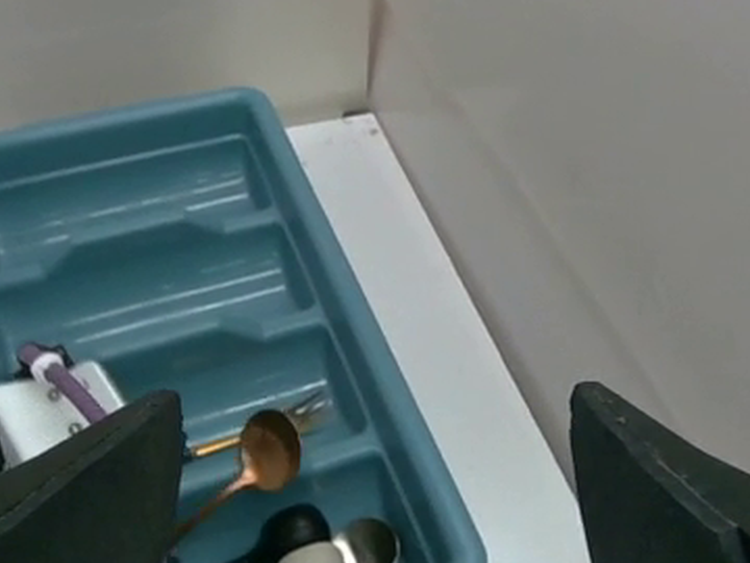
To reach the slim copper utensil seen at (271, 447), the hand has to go left.
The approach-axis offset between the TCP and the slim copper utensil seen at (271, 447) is 17 cm.
